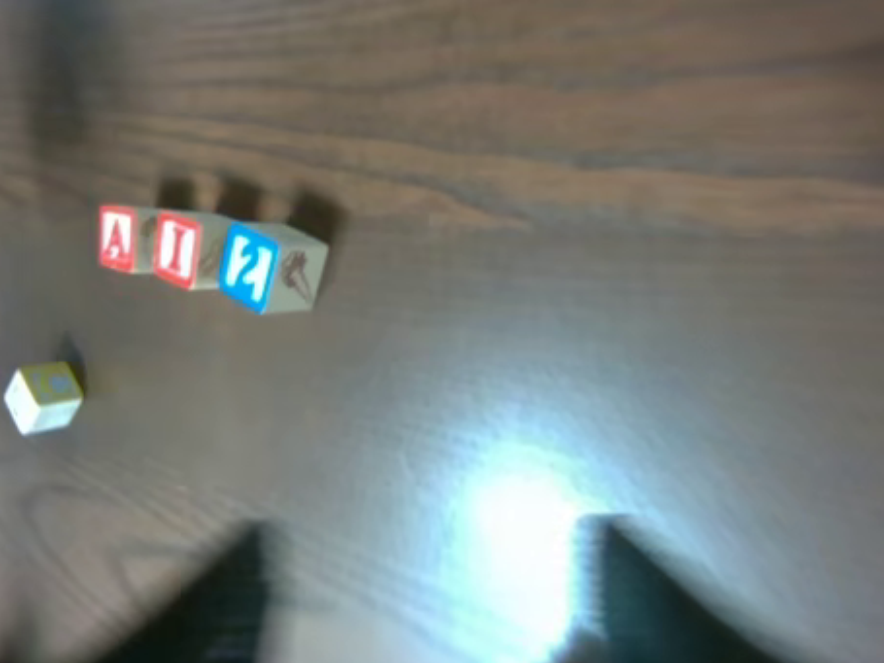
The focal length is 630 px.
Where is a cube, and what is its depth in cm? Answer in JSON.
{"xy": [43, 389], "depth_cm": 37.9}
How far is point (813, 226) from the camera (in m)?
0.17
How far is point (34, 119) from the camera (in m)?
0.39
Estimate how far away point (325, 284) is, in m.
0.28
